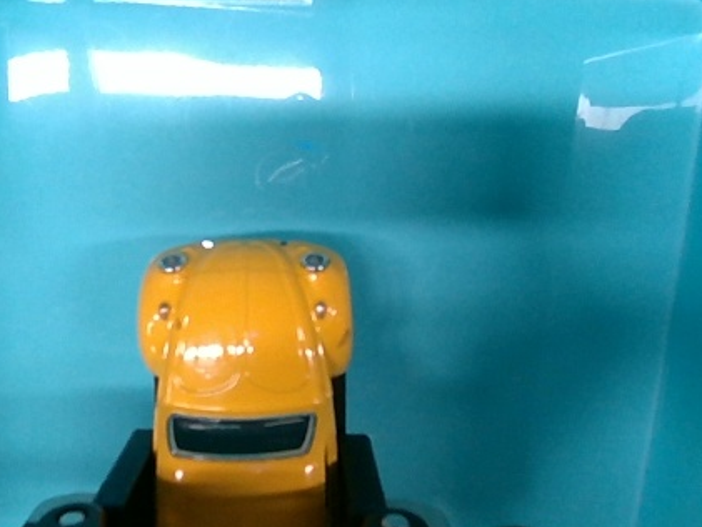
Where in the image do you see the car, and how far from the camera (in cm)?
<244, 339>, 13.2 centimeters
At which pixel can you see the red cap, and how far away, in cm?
Red cap not found.
